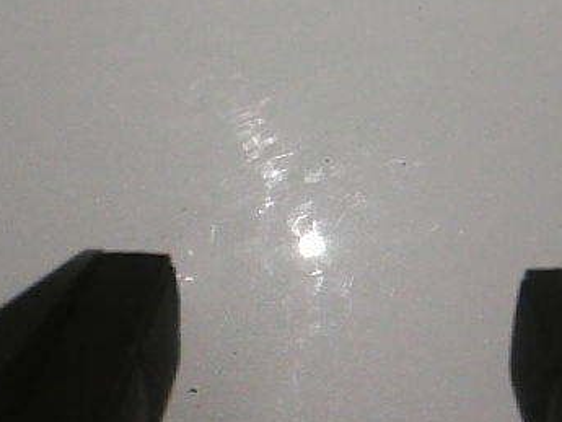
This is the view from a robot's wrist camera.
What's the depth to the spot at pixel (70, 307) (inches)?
4.0 inches
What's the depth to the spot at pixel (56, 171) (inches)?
17.0 inches
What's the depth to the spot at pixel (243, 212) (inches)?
15.8 inches
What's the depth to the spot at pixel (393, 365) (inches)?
13.7 inches
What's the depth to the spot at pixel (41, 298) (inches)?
3.9 inches
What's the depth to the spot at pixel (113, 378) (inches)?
3.5 inches
